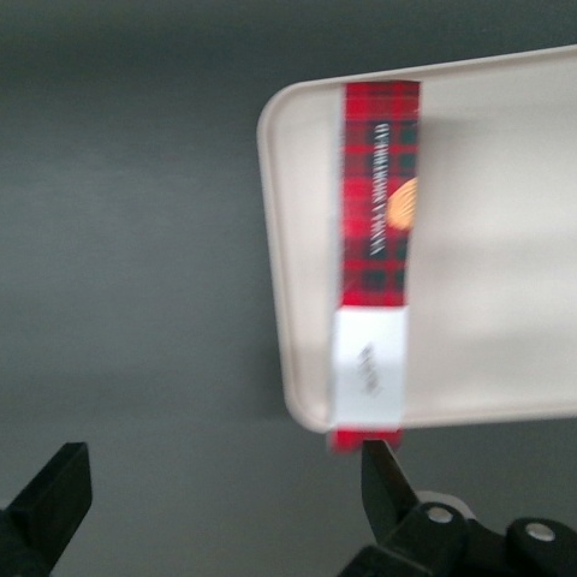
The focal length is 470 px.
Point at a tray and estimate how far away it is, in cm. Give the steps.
Pixel: (542, 241)
Opposite edges: (446, 66), (470, 422)
Apparent span = √((470 - 446)² + (422 - 66)²) = 357 px
Physical span ≈ 27.1 cm
Distance from the camera = focal length × physical span / apparent span = 470 × 27.1 / 357 = 35.7 cm
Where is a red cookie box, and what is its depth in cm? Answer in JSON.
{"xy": [376, 204], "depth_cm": 24.5}
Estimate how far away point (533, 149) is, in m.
0.332
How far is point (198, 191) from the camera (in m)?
0.358
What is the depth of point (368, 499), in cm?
13.8
